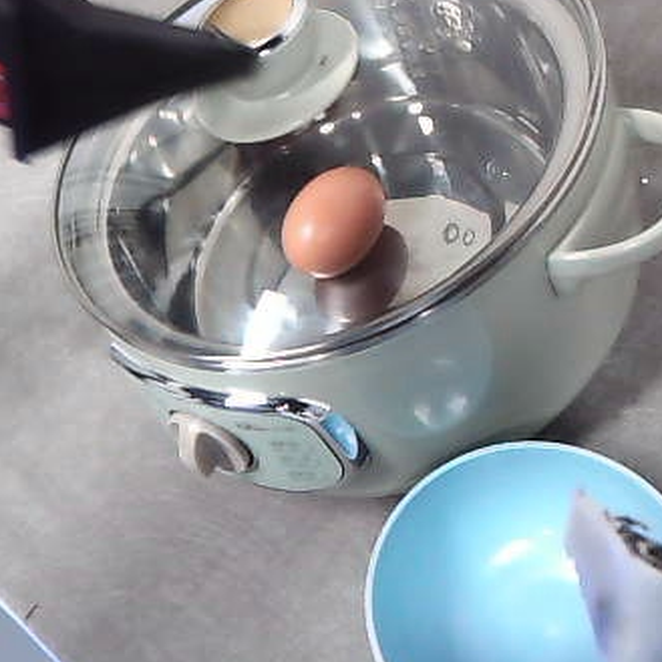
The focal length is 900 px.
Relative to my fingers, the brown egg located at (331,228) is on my right.
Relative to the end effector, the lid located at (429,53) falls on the right.
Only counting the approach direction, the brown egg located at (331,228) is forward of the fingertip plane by 29.5 cm.
